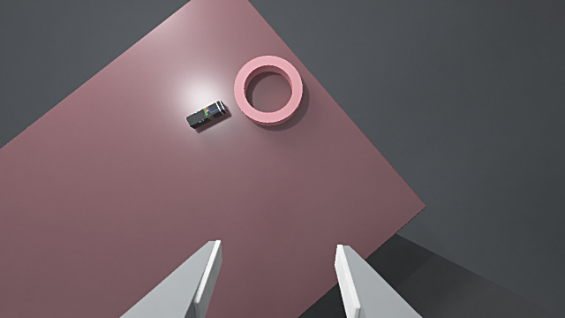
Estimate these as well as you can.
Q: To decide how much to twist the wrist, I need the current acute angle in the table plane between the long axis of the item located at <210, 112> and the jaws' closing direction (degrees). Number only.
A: 29
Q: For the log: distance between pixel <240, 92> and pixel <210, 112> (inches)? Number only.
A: 2
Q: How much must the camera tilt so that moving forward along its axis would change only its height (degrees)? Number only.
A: 4
